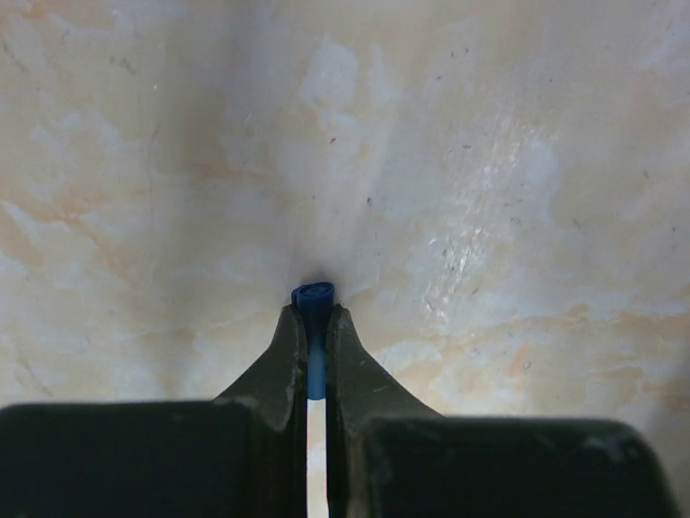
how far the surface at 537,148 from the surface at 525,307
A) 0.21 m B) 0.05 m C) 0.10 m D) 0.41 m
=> B)
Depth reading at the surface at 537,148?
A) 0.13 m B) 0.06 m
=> A)
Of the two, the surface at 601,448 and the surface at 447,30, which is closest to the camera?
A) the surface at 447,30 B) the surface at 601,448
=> B)
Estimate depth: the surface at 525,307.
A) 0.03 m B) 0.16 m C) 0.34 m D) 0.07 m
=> B)
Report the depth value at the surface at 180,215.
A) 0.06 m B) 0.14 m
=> B)
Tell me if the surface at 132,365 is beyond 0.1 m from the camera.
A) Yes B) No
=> A)
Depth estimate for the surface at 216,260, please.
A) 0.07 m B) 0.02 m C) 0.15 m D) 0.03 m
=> C)
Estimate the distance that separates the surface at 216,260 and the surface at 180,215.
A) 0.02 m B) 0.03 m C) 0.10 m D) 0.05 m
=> A)
